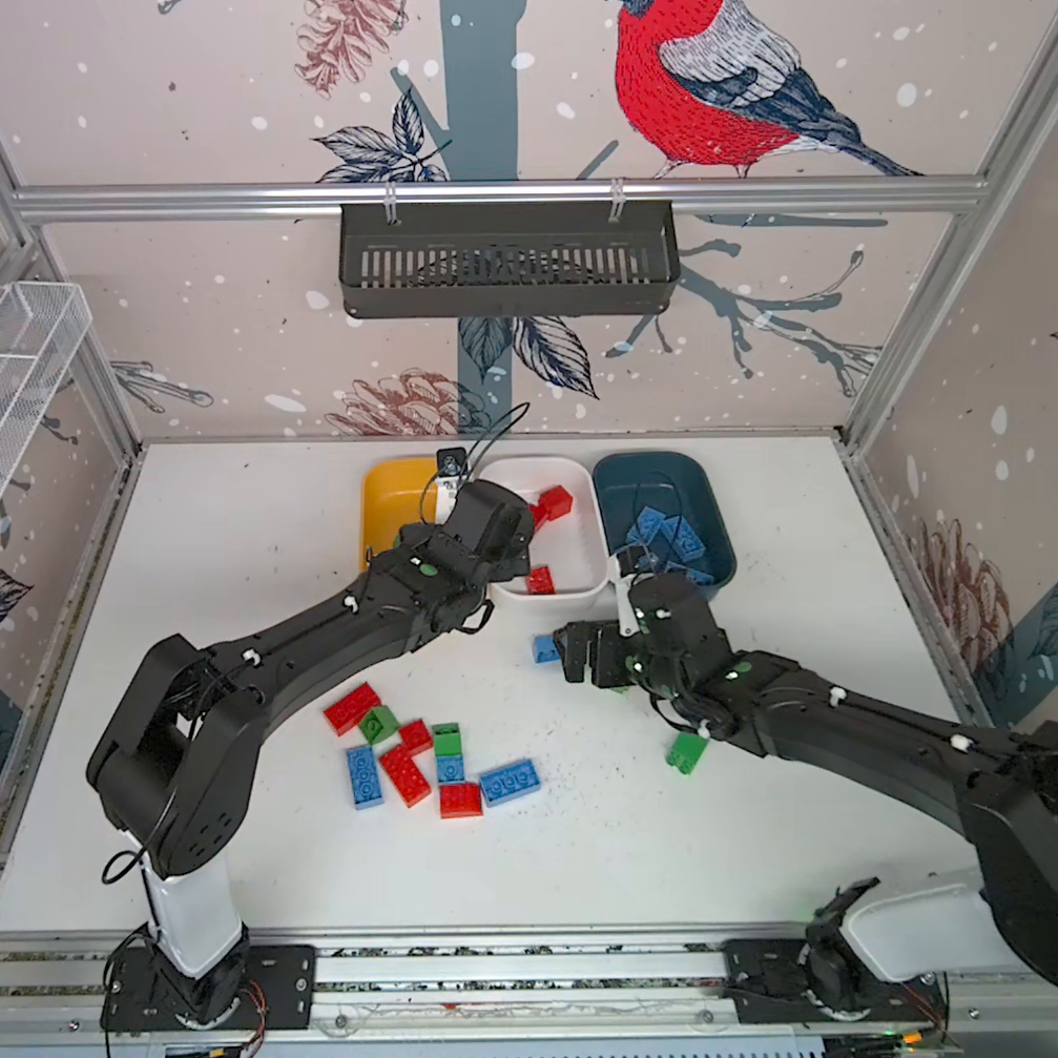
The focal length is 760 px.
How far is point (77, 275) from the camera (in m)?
1.05
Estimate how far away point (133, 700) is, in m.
0.49
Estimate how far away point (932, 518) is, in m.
1.07
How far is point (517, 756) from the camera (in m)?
0.90
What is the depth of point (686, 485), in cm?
112.2
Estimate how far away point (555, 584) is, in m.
1.03
